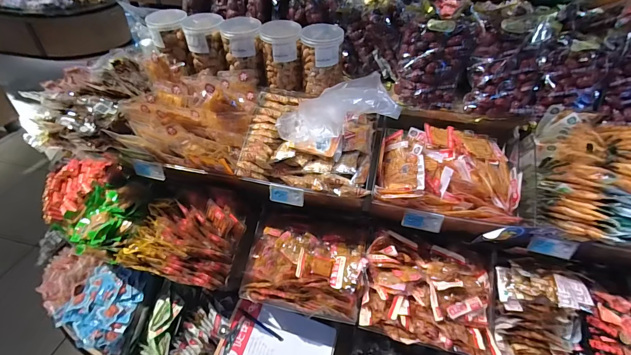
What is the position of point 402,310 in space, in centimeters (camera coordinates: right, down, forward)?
(19.9, 30.3, 72.2)

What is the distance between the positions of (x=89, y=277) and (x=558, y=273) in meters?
1.292

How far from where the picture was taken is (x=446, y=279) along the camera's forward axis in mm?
727

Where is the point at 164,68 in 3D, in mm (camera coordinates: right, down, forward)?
(-366, -263, 767)

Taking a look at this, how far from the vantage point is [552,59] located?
701mm

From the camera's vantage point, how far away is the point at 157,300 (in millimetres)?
966

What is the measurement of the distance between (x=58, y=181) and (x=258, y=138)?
2.458ft

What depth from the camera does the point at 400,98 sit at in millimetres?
774

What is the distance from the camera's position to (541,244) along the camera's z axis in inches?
25.28

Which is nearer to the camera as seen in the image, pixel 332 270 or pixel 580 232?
pixel 580 232

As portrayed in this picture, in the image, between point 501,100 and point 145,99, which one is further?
point 145,99

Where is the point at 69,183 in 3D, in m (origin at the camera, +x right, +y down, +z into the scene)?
(-0.790, 0.018, 1.019)

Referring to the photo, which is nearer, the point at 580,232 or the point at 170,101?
the point at 580,232

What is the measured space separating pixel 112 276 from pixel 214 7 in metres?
0.852

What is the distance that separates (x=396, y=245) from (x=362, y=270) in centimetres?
12.7

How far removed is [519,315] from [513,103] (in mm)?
465

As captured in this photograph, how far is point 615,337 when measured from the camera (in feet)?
2.254

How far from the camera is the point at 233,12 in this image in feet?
2.744

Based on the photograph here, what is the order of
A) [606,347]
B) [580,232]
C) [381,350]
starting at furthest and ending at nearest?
[381,350] > [606,347] > [580,232]

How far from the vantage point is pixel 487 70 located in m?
0.699

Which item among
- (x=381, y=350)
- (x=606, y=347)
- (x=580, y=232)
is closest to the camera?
(x=580, y=232)

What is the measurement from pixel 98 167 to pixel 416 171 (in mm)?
962

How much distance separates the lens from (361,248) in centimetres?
80.4
